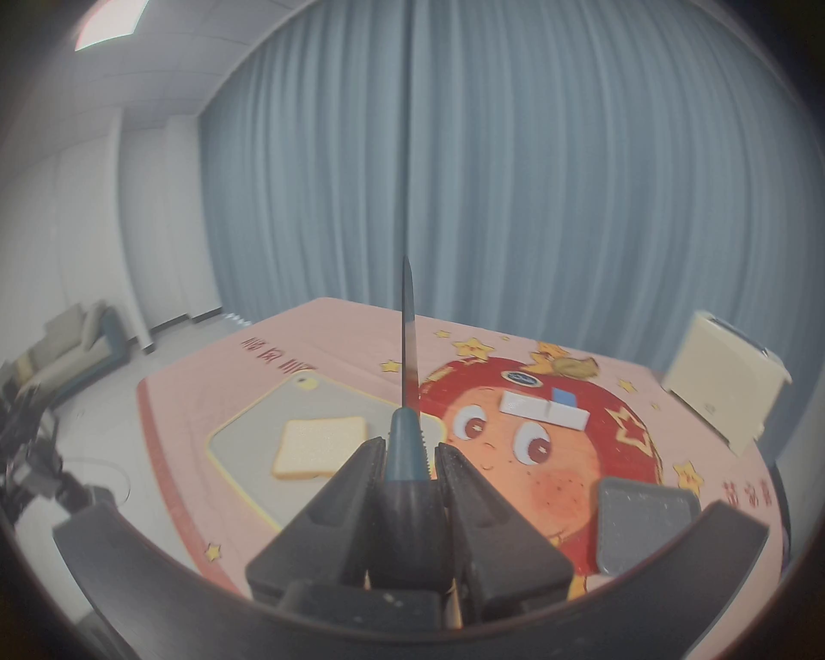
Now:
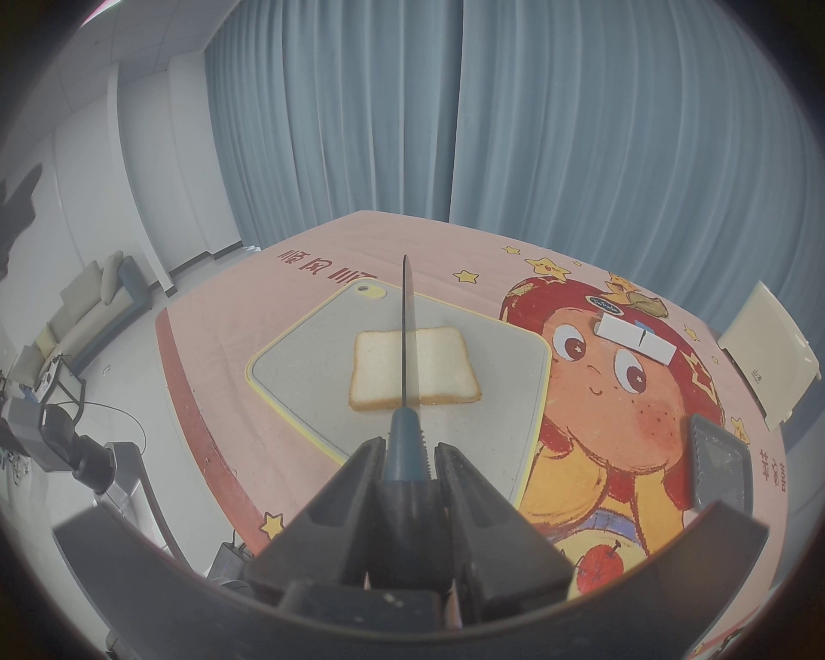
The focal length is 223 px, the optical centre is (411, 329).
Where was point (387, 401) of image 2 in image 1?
[298, 474]
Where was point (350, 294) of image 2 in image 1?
[290, 385]
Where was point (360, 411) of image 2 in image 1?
[281, 480]
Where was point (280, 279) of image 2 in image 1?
[240, 366]
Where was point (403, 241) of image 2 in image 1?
[346, 332]
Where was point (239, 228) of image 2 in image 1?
[220, 295]
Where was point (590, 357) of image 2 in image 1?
[488, 434]
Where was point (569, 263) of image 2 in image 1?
[496, 339]
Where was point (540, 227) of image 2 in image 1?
[490, 299]
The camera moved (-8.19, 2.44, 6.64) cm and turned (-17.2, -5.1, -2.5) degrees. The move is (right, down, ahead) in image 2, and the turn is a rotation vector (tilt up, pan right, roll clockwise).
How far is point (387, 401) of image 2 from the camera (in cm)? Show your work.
In image 1: (298, 474)
Lens distortion: too large to triangulate
Depth ~ 16.1 cm
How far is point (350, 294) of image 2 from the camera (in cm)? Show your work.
In image 1: (290, 385)
Lens distortion: too large to triangulate
Depth ~ 28.0 cm
